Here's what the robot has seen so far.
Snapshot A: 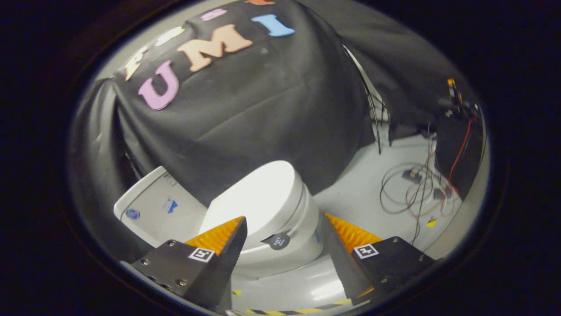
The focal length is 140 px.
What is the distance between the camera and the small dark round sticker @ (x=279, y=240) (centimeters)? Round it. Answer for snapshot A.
25cm.

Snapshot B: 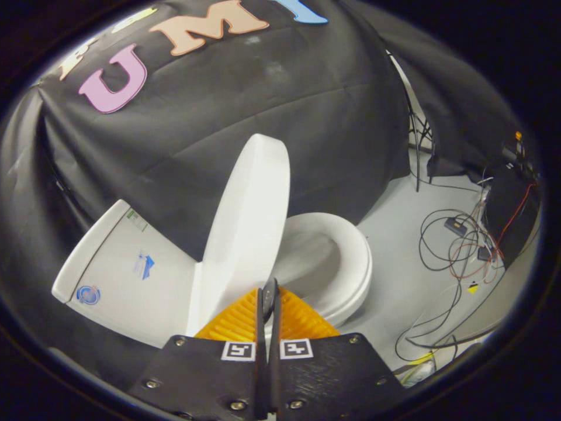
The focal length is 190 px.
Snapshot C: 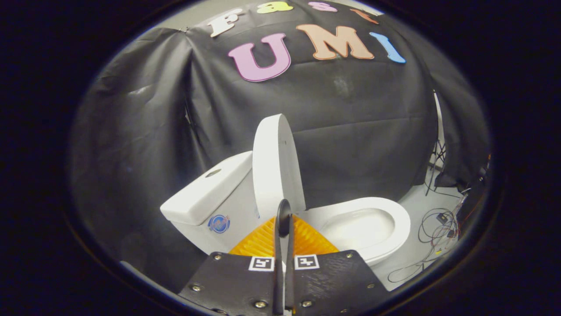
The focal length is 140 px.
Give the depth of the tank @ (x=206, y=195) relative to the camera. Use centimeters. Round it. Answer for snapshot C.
20cm.

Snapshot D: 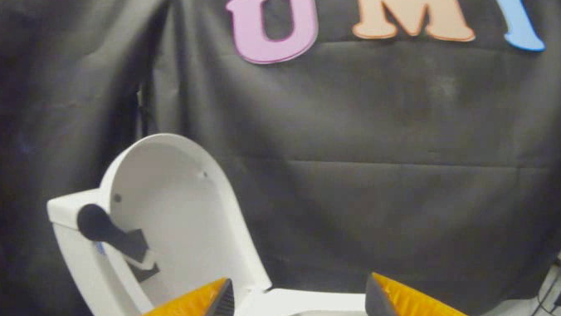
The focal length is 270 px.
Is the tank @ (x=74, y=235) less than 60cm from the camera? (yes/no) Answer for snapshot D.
Yes.

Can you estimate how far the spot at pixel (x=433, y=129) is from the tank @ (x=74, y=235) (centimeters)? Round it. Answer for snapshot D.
82cm.

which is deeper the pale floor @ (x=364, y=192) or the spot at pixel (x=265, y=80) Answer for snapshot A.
The pale floor @ (x=364, y=192).

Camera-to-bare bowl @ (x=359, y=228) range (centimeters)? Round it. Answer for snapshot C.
46cm.

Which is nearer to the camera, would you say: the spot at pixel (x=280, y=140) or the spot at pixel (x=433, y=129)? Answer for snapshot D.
The spot at pixel (x=433, y=129).

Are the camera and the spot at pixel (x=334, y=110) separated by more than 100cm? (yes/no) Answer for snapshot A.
No.

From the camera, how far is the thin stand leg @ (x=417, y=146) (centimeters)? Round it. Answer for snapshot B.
81cm.

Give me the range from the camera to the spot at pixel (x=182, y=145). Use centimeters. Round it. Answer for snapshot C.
49cm.

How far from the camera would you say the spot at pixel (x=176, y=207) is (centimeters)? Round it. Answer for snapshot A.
43cm.

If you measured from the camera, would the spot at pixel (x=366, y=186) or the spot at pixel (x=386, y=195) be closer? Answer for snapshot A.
The spot at pixel (x=386, y=195).

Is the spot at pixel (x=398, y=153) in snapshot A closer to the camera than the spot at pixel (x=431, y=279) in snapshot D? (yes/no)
No.

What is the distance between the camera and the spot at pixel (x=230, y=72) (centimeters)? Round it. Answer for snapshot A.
57cm.

